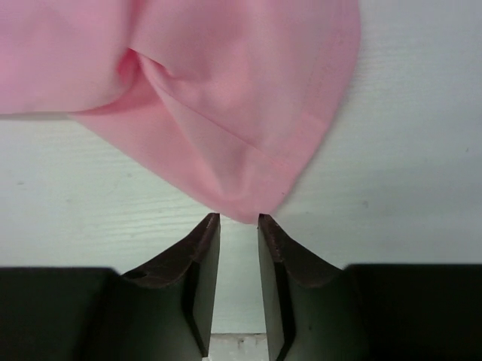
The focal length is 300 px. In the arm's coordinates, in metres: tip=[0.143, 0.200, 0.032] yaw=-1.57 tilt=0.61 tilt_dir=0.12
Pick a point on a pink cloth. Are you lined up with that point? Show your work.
Pink cloth: at (218, 93)
Going straight down, the gripper lands at: (243, 199)
Offset right in the picture ≈ -0.013 m
Offset up in the picture ≈ 0.062 m
Picture right, in the arm's axes = (cos(yaw), sin(yaw)) = (cos(-1.57), sin(-1.57)) = (0.001, -1.000)
Picture up, in the arm's axes = (-sin(yaw), cos(yaw)) = (1.000, 0.001)
Move = offset right × picture right + offset up × picture up = -0.013 × (0.001, -1.000) + 0.062 × (1.000, 0.001) = (0.062, 0.013) m
New position = tip + move = (0.143, 0.200) + (0.062, 0.013) = (0.205, 0.213) m
Distance to move = √(0.062² + 0.013²) = 0.063 m
Lined up (within 0.02 m)? 0.063 ≥ 0.02, so no
